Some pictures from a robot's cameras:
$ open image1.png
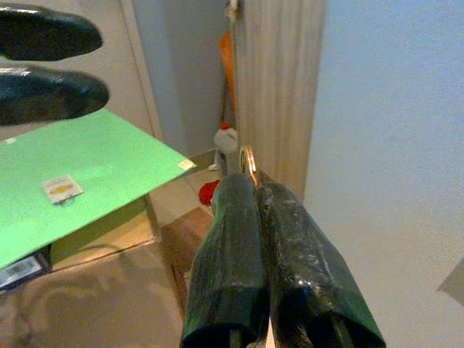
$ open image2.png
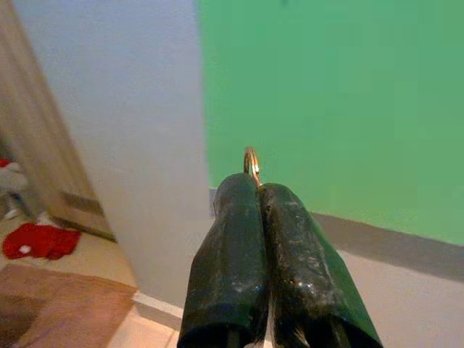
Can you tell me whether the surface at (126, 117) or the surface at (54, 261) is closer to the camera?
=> surface at (126, 117)
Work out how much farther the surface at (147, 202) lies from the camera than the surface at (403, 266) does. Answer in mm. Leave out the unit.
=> 136
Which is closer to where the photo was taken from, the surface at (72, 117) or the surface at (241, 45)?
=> surface at (241, 45)
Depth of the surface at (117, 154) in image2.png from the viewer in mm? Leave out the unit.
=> 469
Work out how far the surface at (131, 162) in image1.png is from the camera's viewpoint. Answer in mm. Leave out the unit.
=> 592
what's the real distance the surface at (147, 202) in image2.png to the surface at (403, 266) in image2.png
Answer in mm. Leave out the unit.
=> 408
